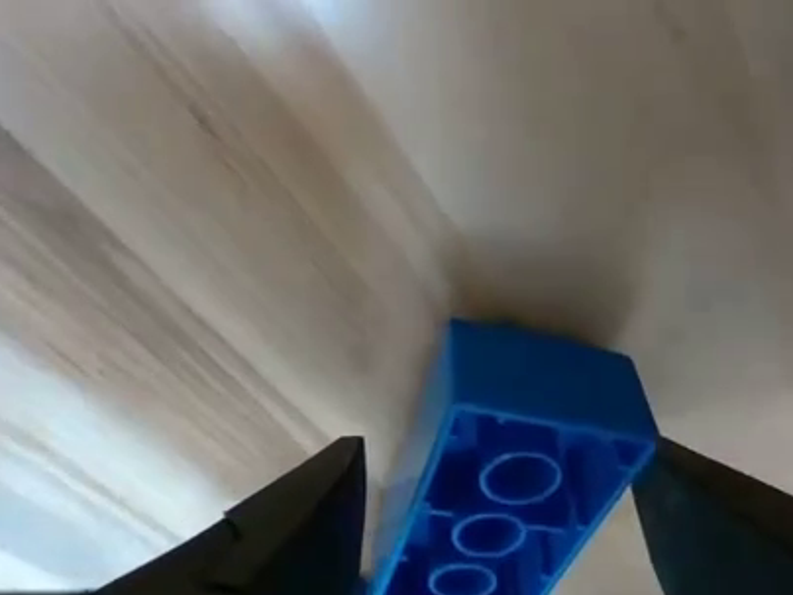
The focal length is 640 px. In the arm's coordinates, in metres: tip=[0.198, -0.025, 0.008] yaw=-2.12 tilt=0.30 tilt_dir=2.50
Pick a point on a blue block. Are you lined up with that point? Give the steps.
Blue block: at (513, 491)
Going straight down, the gripper lands at: (497, 468)
Error right in the picture: about 0.003 m
Error up in the picture: about -0.003 m
Picture right, in the arm's axes = (cos(yaw), sin(yaw)) = (cos(-2.12), sin(-2.12)) = (-0.522, -0.853)
Picture up, in the arm's axes = (-sin(yaw), cos(yaw)) = (0.853, -0.522)
Move = error right * picture right + error up * picture up = 0.003 * (-0.522, -0.853) + (-0.003) * (0.853, -0.522) = (-0.004, -0.001) m
Target = tip + move = (0.198, -0.025) + (-0.004, -0.001) = (0.194, -0.026) m
Length of the move = sqrt((-0.004)^2 + (-0.001)^2) = 0.004 m
Lined up (within 0.02 m)? 0.004 < 0.02, so yes
